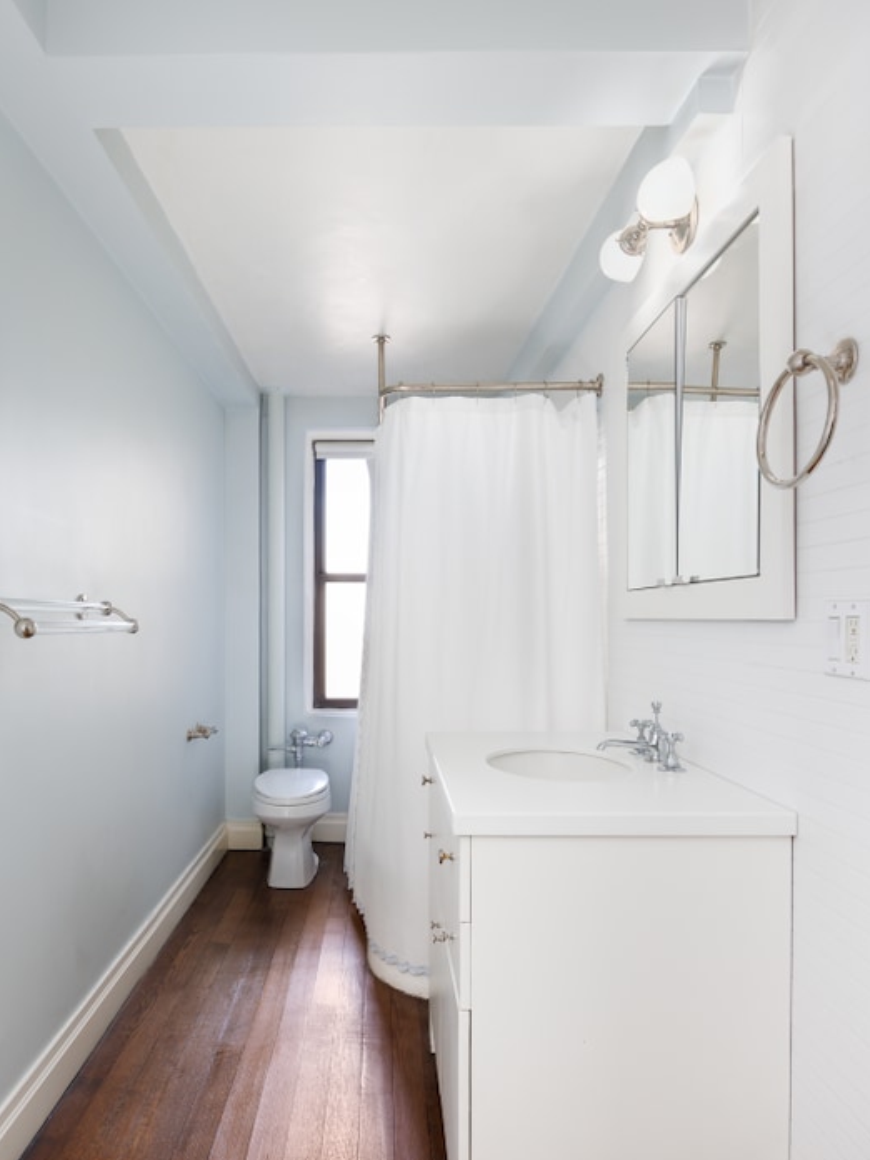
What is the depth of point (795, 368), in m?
1.133
